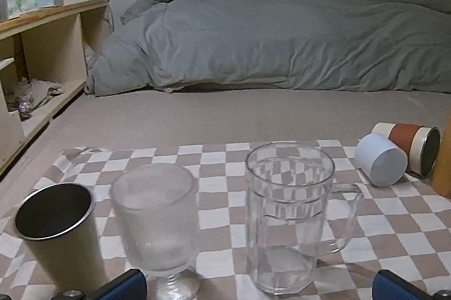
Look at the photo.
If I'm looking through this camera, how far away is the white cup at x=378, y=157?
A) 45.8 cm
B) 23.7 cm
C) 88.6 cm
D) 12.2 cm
A
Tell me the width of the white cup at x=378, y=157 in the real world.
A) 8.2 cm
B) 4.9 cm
A
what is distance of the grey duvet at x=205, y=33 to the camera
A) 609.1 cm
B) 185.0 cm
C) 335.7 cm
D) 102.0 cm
D
